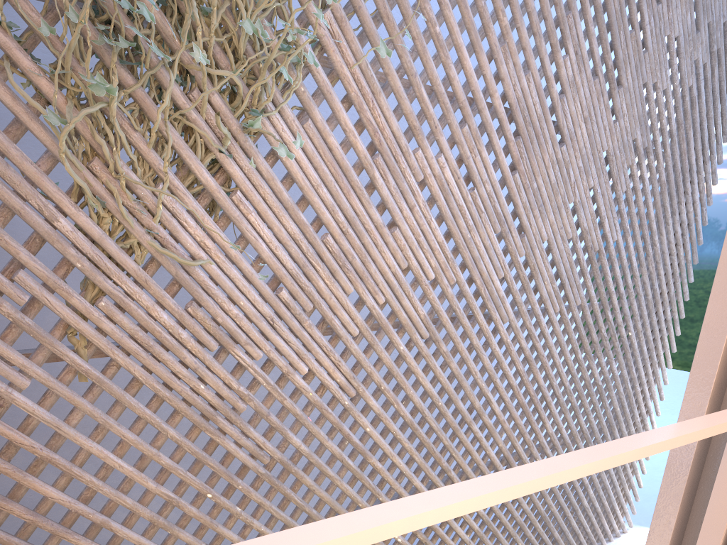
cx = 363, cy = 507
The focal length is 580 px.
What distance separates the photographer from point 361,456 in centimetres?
401

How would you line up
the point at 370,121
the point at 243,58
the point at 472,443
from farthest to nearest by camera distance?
the point at 472,443 > the point at 370,121 > the point at 243,58

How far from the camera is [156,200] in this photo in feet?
4.84

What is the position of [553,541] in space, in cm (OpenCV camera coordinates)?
(125, 22, 385)

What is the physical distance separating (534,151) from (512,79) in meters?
0.29

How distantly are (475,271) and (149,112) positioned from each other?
1.36m

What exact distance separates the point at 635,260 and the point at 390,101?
5.28ft

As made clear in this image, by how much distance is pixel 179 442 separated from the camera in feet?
5.69

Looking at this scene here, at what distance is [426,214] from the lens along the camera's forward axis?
2.09 m

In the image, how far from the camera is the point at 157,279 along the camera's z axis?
286cm

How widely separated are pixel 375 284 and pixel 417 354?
0.43 m

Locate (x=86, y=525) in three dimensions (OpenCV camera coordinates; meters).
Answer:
(-1.46, 0.10, 3.07)

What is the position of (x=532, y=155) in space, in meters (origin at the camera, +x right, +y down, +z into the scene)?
(0.68, -1.42, 2.37)

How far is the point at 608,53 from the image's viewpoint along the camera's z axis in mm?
2482

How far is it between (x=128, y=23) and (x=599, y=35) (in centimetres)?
208

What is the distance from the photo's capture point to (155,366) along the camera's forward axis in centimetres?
161

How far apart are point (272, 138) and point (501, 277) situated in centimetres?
121

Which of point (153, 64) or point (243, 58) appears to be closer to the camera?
point (153, 64)

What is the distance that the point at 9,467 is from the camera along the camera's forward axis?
1.45 metres

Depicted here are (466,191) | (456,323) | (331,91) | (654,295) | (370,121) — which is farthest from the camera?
(654,295)

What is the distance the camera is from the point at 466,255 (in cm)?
230

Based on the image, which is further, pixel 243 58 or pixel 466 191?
pixel 466 191
